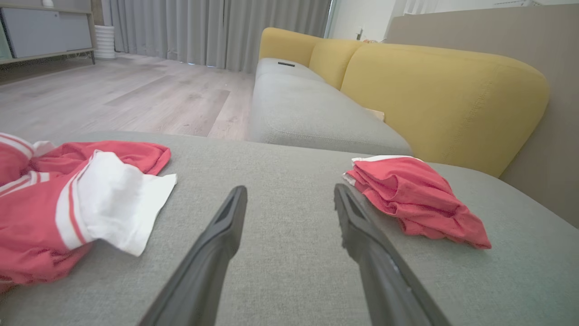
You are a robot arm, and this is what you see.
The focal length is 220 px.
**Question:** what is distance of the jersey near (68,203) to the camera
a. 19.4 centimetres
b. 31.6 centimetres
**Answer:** a. 19.4 centimetres

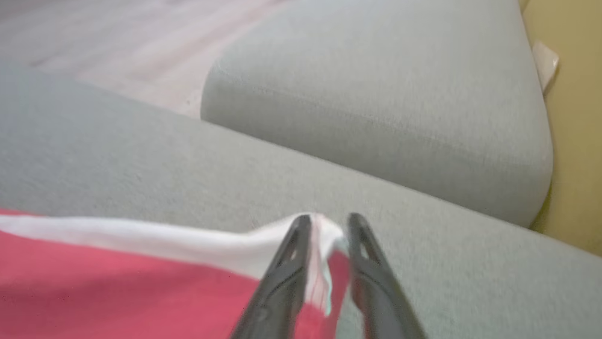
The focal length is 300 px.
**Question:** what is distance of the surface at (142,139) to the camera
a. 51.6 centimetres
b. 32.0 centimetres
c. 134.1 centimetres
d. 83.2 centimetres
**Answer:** b. 32.0 centimetres

